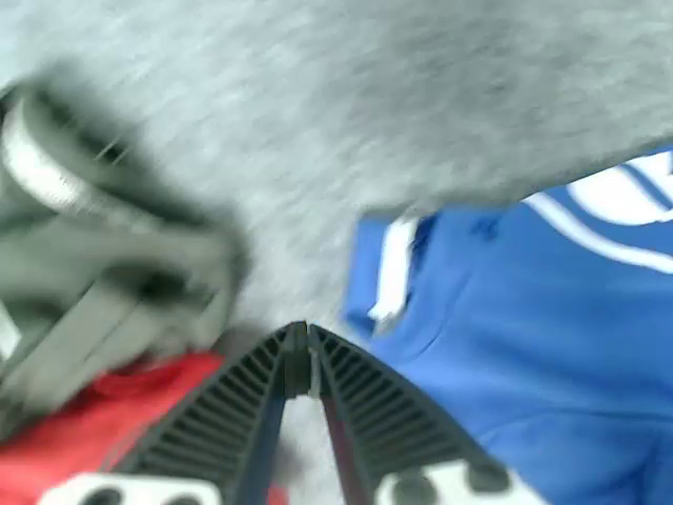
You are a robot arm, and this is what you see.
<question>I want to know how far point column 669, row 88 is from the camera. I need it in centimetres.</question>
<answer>20.0</answer>
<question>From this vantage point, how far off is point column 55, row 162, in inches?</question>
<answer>7.9</answer>
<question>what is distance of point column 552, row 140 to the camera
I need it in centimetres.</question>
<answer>20.8</answer>
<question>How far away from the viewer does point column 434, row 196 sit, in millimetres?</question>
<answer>217</answer>
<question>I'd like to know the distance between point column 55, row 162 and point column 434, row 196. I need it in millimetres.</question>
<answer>165</answer>
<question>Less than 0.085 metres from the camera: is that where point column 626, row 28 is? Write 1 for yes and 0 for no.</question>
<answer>0</answer>
